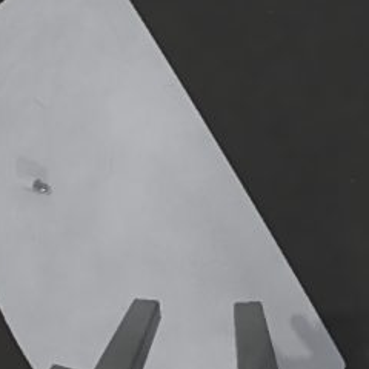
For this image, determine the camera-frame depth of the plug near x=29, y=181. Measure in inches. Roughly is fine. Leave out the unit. 9
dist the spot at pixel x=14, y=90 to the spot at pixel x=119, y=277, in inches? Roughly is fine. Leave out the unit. 10
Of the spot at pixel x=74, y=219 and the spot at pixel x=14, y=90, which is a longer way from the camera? spot at pixel x=14, y=90
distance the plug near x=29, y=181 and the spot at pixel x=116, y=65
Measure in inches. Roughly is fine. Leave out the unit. 6
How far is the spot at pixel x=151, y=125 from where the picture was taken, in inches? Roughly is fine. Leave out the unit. 9
